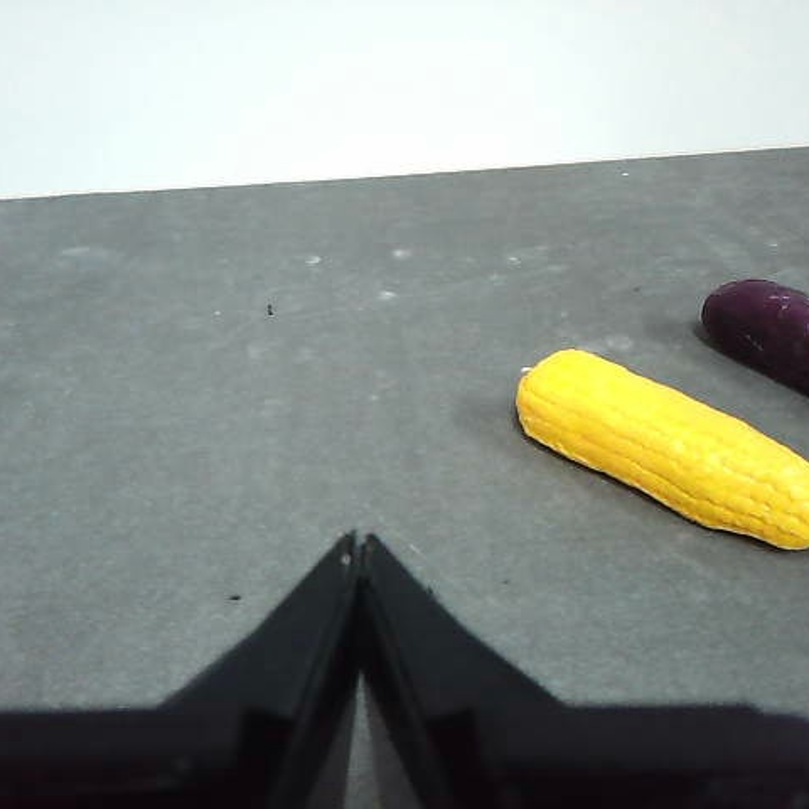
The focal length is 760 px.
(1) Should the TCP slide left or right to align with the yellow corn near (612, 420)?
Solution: Right
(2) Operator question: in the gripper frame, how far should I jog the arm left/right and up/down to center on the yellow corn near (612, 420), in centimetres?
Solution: 10.4 centimetres right, 4.4 centimetres down
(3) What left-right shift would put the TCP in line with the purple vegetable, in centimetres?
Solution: 20.3 centimetres right
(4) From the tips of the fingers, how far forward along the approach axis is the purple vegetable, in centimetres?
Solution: 26.1 centimetres
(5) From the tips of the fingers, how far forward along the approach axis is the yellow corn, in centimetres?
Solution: 17.8 centimetres
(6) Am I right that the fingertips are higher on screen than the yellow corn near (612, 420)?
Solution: No
